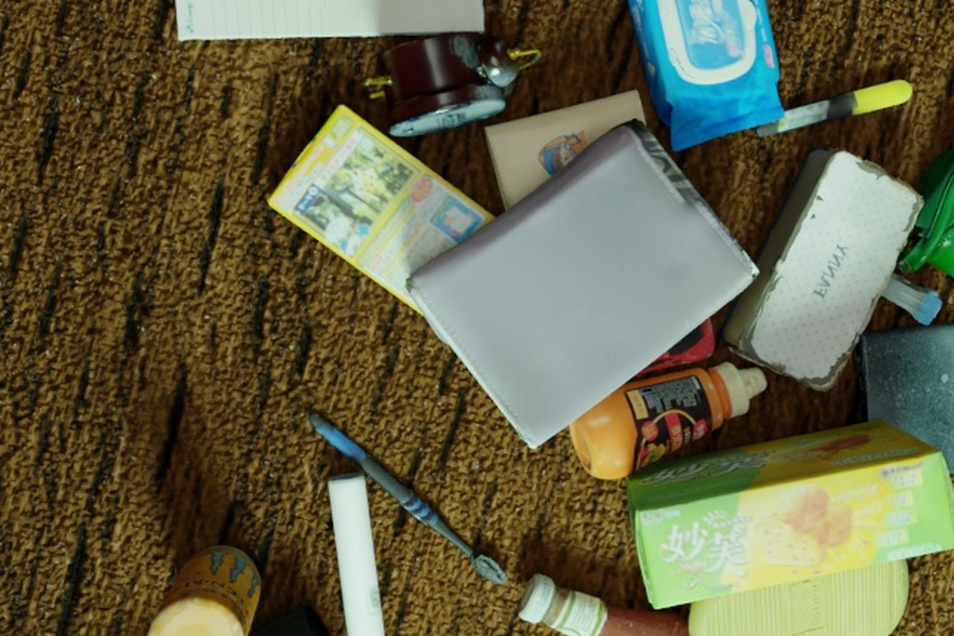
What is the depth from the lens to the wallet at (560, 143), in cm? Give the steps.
Edge pixels: (490, 156), (647, 118)
Physical size parallel to the image plane ~ 11.7 cm
Size in pixels = sqrt((647 - 490)**2 + (156 - 118)**2) = 162 px
Focal length ~ 1360 px
Distance = focal length * physical size / size in pixels = 1360 * 11.7 / 162 = 98.2 cm
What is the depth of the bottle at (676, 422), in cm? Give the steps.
Edge pixels: (578, 455), (759, 368)
Physical size parallel to the image plane ~ 14.7 cm
Size in pixels = sqrt((759 - 578)**2 + (455 - 368)**2) = 201 px
Distance = focal length * physical size / size in pixels = 1360 * 14.7 / 201 = 99.5 cm
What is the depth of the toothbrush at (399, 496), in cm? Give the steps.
Edge pixels: (309, 415), (507, 584)
Physical size parallel to the image plane ~ 18.8 cm
Size in pixels = sqrt((507 - 309)**2 + (584 - 415)**2) = 260 px
Distance = focal length * physical size / size in pixels = 1360 * 18.8 / 260 = 98.3 cm
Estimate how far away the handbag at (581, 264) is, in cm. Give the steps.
Edge pixels: (464, 367), (700, 192)
Physical size parallel to the image plane ~ 20.2 cm
Size in pixels = sqrt((700 - 464)**2 + (367 - 192)**2) = 294 px
Distance = focal length * physical size / size in pixels = 1360 * 20.2 / 294 = 93.4 cm
